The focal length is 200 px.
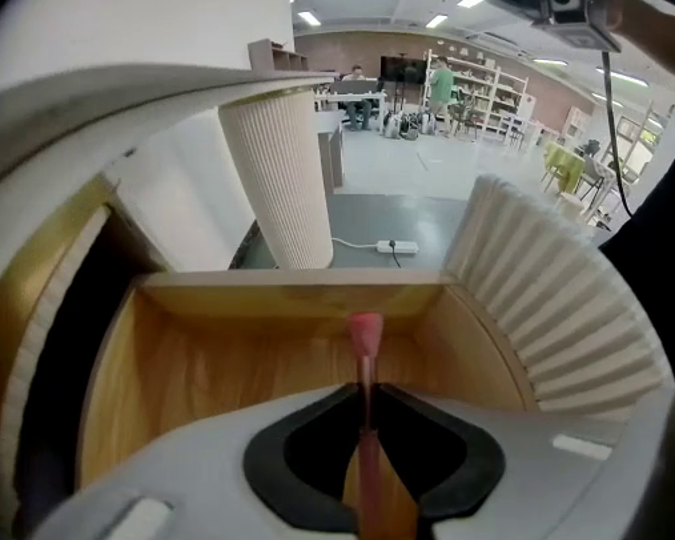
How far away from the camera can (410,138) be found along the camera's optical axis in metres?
3.11

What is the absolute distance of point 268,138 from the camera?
1.635 feet

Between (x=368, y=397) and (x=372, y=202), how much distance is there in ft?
4.37

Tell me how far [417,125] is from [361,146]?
1446 millimetres

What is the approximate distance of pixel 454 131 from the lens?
3.49 metres

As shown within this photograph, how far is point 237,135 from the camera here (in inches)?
19.07

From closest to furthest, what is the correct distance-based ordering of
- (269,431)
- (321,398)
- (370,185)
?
(269,431)
(321,398)
(370,185)

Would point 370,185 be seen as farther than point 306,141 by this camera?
Yes

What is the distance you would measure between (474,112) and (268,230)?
5.65 meters

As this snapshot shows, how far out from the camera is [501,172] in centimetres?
224.9

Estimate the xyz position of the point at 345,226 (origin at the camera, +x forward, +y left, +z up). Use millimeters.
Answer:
(1160, -43, 252)

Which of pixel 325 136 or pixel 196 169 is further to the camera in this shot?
pixel 325 136

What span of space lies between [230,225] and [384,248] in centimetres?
79.1

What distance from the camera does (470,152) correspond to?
2.73 meters

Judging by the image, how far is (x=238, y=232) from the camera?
41.93 inches

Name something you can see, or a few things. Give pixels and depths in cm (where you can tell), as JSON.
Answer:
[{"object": "fluted pedestal", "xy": [280, 174], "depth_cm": 58.3}, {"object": "open wooden drawer", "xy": [195, 377]}, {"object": "thin pink makeup stick", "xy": [365, 347]}]

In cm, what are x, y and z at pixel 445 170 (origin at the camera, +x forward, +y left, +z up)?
(223.8, -134.3, 131.4)

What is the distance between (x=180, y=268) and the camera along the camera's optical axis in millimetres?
672
